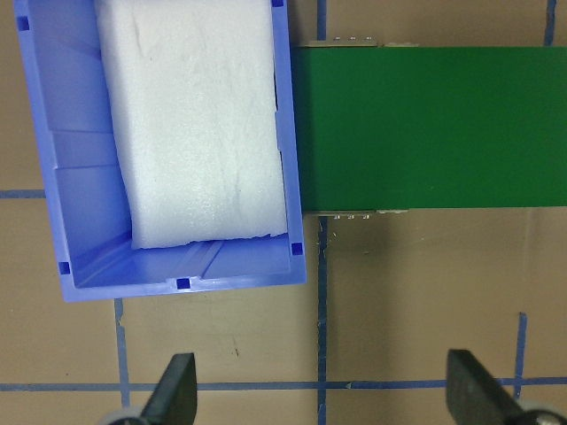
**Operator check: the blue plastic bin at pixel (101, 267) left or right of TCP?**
left

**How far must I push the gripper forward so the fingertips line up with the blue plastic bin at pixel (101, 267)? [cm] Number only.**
20.9

